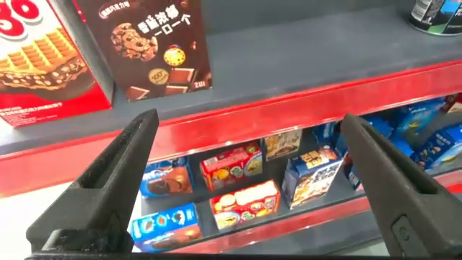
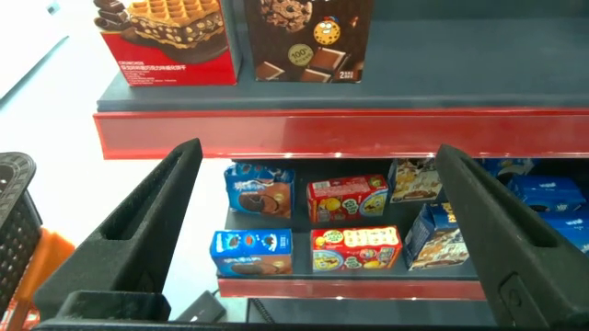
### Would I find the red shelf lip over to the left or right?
right

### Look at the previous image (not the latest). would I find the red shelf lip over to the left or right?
left

